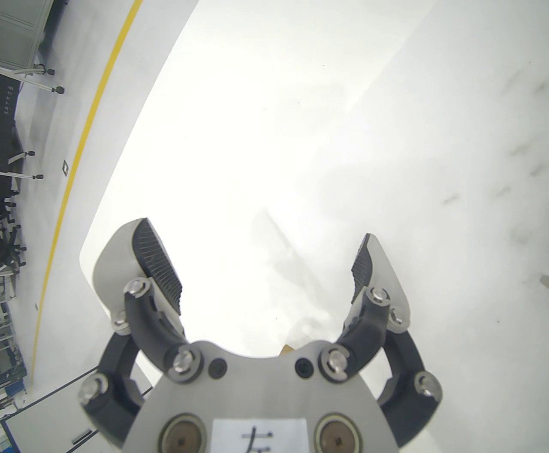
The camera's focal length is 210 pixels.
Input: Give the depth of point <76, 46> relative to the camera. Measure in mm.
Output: 1466 mm
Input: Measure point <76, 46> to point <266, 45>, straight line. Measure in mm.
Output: 2406 mm
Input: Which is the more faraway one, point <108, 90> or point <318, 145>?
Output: point <108, 90>
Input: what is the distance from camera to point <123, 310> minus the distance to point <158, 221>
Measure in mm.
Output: -185 mm
